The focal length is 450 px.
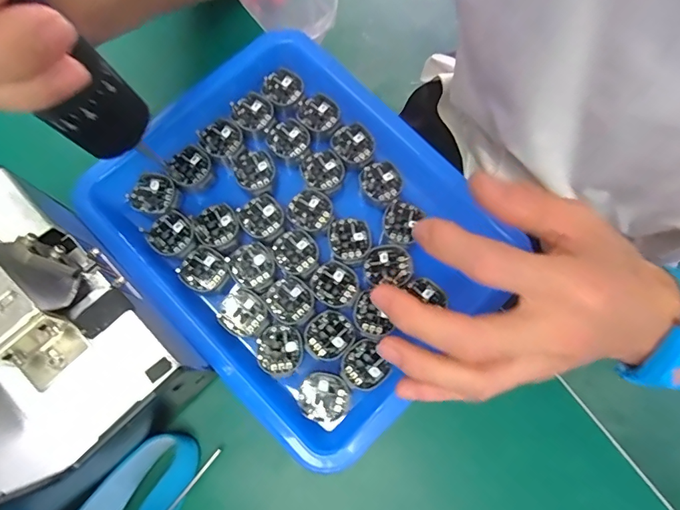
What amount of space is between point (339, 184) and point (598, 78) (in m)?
0.17

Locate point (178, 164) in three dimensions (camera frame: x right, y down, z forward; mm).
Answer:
(-98, -55, 269)

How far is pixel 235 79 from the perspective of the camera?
0.895 ft

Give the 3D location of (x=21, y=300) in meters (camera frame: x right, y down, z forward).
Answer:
(-0.114, 0.016, 0.160)

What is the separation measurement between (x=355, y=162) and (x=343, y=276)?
7.1 cm

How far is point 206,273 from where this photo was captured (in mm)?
253

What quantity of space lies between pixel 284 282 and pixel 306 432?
81mm

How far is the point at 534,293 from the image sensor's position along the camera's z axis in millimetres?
185

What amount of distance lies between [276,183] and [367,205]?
5.6 centimetres

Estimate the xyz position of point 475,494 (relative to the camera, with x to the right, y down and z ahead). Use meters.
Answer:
(0.182, 0.320, 0.596)

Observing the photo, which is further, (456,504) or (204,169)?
(456,504)

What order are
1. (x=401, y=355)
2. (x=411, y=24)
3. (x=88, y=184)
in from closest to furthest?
(x=401, y=355) → (x=88, y=184) → (x=411, y=24)

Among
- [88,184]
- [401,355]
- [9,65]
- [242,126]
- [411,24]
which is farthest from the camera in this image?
[411,24]

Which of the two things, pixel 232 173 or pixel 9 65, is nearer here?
pixel 9 65

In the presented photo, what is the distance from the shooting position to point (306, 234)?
0.26 meters

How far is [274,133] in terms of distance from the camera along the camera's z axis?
0.905 ft

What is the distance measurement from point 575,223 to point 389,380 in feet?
0.40

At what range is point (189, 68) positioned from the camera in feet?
1.09

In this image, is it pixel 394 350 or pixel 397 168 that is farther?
pixel 397 168

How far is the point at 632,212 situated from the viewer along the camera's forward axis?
33.4 centimetres

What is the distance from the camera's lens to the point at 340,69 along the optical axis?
0.28 m

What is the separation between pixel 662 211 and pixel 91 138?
34.4cm

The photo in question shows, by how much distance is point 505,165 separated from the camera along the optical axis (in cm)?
41.4
